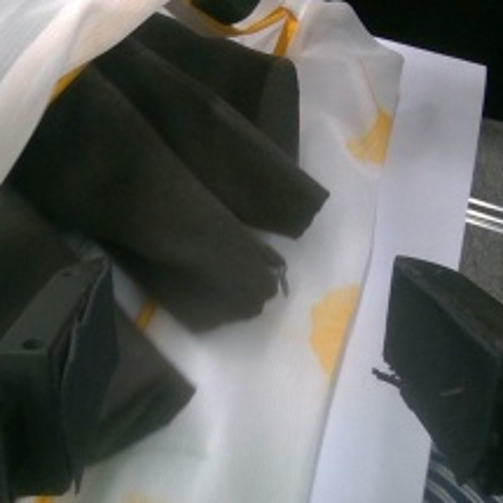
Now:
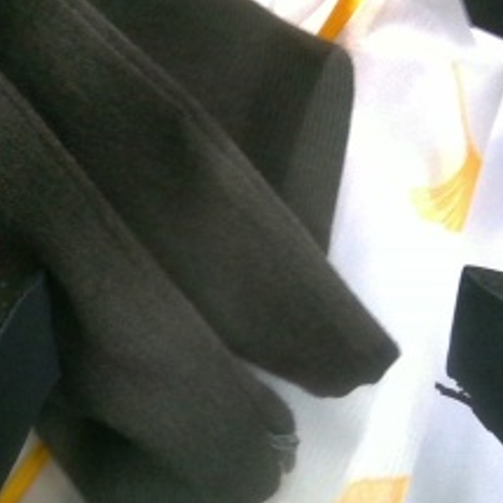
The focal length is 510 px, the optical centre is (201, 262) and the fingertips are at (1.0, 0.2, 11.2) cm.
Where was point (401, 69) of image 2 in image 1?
[329, 68]
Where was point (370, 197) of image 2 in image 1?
[319, 146]
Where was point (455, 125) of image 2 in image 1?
[367, 97]
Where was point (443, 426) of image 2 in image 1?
[379, 250]
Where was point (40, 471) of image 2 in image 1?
[149, 313]
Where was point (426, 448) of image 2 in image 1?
[370, 265]
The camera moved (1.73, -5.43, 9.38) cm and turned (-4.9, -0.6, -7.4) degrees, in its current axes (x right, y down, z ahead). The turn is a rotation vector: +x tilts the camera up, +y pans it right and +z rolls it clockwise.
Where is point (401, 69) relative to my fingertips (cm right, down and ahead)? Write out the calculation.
Match in image 1: (329, 68)
Lens distortion: small
Corrected for the turn = (329, 68) rotated by (4.9, 0.6, 7.4) degrees = (367, 35)
Disparity in x = 367 - 401 = -34 px
Pixels from centre = 367 - 201 = 166 px
Depth = (focal length · move right - pixels from centre · move ahead) / disparity = (510 · 1.73 - 166 · 9.38) / (-34) = (882.3 - 1557.08) / (-34) = -674.78 / (-34) = 19.8 cm
Right of the camera = (x - centre x) · depth / focal length = (401 - 201) · 19.8 / 510 = 7.8 cm
Down from the camera = (y - centre y) · depth / focal length = (69 - 262) · 19.8 / 510 = -7.5 cm
Offset = (right, down, depth) - fingertips = (7.8, -7.5, 19.8) - (1.0, 0.2, 11.2) = (6.8, -7.7, 8.6) cm
Between the fingers? no
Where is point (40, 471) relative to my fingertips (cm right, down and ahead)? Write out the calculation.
Match in image 1: (149, 313)
Lens distortion: small
Corrected for the turn = (149, 313) rotated by (4.9, 0.6, 7.4) degrees = (151, 263)
Disparity in y = 263 - 471 = -208 px
Pixels from centre = 263 - 262 = 1 px
Depth = (focal length · move down - pixels from centre · move ahead) / disparity = (510 · (-5.43) - 1 · 9.38) / (-208) = (-2769.3 - 9.38) / (-208) = -2778.68 / (-208) = 13.4 cm
Right of the camera = (x - centre x) · depth / focal length = (40 - 201) · 13.4 / 510 = -4.2 cm
Down from the camera = (y - centre y) · depth / focal length = (471 - 262) · 13.4 / 510 = 5.5 cm
Offset = (right, down, depth) - fingertips = (-4.2, 5.5, 13.4) - (1.0, 0.2, 11.2) = (-5.2, 5.3, 2.2) cm
Between the fingers? no
